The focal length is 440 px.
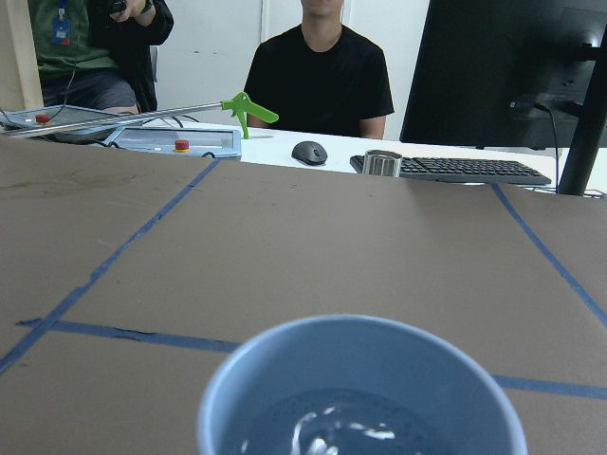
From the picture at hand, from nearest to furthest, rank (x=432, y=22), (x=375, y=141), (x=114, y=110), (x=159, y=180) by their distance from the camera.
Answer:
1. (x=159, y=180)
2. (x=432, y=22)
3. (x=375, y=141)
4. (x=114, y=110)

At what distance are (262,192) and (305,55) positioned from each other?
1.042 m

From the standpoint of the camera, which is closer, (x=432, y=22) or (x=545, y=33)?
(x=432, y=22)

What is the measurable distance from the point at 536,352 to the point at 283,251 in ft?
0.710

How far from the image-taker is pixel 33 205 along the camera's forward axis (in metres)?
0.456

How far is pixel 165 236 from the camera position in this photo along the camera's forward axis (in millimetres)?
415

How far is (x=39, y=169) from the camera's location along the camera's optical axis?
0.556 m

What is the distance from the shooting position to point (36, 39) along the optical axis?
1.481 metres

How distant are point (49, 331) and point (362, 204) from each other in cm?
35.4

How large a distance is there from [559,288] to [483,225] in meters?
0.131

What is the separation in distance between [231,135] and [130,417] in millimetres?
927

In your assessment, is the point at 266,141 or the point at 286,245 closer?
the point at 286,245

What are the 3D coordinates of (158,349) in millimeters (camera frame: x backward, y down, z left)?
(-273, 77, 91)

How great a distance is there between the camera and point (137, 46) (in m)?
1.643

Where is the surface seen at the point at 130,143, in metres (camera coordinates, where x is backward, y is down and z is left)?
(-0.962, -0.181, 0.382)

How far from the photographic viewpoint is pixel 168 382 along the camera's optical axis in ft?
0.818

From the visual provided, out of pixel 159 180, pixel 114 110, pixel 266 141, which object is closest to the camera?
pixel 159 180

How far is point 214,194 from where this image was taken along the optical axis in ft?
1.710

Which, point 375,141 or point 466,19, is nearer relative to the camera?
point 466,19

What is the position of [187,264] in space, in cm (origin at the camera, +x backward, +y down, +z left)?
(-37.0, 3.3, 9.9)

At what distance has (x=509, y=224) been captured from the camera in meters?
0.509

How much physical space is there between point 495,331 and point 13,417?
302 millimetres

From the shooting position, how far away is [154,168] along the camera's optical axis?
59.6 centimetres
